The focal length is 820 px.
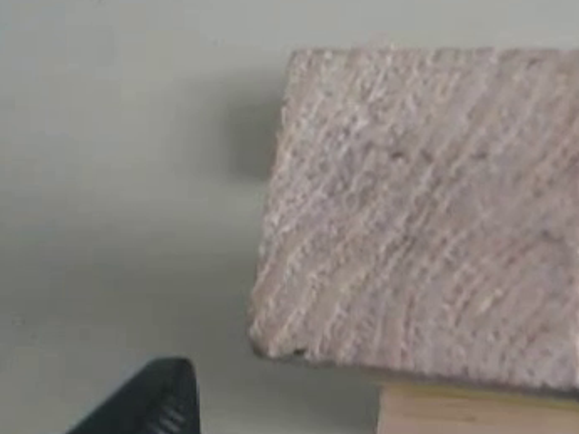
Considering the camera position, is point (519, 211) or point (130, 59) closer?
point (519, 211)

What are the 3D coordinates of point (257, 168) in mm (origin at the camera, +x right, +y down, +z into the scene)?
(-14, -22, 373)

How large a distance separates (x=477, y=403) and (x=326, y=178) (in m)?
0.113

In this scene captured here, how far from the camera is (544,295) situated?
0.373ft

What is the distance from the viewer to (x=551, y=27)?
12.98 inches

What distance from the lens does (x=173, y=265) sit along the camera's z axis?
377mm

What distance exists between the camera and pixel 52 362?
1.279 feet

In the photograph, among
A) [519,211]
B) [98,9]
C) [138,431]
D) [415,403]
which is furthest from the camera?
[98,9]

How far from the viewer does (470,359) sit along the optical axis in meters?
0.116

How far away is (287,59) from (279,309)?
267 mm

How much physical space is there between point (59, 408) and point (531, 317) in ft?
1.005

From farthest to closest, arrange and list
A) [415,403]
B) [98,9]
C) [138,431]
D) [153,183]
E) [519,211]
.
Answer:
1. [98,9]
2. [153,183]
3. [415,403]
4. [519,211]
5. [138,431]

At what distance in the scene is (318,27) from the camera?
1.247 ft

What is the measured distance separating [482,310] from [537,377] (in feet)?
0.039

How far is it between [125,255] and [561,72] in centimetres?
29.5

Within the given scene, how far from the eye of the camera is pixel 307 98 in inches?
5.51

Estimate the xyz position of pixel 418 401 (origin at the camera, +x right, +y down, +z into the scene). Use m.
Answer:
(0.036, 0.051, 0.228)

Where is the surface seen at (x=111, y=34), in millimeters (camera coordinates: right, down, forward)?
(-89, -93, 431)

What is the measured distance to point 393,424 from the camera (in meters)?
0.231

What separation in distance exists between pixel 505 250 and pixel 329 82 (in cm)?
4.3

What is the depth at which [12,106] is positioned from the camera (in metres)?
0.444

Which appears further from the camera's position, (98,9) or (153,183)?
(98,9)

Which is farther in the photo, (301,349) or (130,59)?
(130,59)
